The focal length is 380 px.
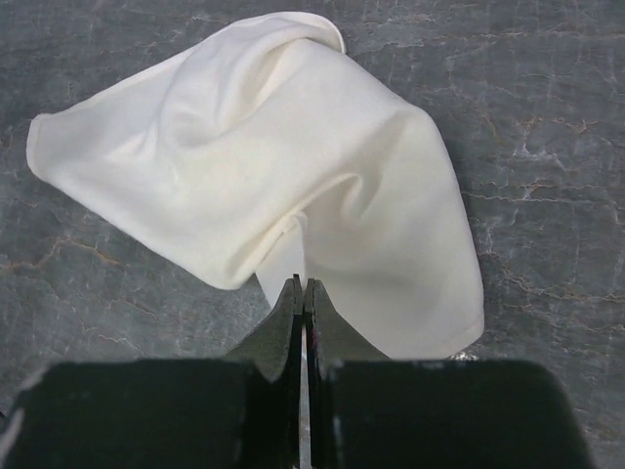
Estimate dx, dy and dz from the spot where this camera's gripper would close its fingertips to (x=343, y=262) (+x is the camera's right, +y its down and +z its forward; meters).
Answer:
(0.025, -0.001, 0.126)

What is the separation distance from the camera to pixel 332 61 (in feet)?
0.90

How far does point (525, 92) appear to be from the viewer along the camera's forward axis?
26.9cm

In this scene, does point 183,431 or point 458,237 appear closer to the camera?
point 183,431

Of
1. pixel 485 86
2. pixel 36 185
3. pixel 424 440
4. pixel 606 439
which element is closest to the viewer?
pixel 424 440

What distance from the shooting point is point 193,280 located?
12.76 inches

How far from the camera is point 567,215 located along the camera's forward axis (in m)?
0.25

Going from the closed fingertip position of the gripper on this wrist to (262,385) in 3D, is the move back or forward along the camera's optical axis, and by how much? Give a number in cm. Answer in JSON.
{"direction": "back", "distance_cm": 10.7}

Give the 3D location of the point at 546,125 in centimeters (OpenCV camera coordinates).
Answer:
(16.4, -7.6, 26.3)

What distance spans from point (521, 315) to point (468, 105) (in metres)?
0.15

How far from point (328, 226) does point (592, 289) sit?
6.93 inches

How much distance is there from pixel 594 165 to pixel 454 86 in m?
0.11

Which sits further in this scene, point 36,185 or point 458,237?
point 36,185

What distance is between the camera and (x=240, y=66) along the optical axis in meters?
0.29

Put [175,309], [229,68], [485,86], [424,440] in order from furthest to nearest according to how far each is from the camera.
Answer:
[175,309] > [229,68] > [485,86] > [424,440]

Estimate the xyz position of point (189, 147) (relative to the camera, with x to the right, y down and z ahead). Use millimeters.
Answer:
(-94, -69, 298)

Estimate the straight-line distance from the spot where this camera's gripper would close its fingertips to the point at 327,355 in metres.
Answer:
0.07

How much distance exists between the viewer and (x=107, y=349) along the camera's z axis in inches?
13.36

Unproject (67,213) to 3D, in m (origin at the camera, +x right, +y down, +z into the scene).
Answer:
(-0.240, -0.022, 0.373)

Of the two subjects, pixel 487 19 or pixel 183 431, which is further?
pixel 487 19

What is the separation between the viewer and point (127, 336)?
335mm

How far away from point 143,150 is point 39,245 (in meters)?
0.16

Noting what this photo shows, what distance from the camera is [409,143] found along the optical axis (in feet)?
0.85

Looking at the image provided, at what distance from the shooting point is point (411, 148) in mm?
260

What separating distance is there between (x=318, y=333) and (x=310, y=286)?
4.3 cm

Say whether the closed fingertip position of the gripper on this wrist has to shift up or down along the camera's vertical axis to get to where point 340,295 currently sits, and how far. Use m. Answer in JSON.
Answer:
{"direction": "down", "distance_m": 0.022}

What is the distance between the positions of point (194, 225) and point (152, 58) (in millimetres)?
189
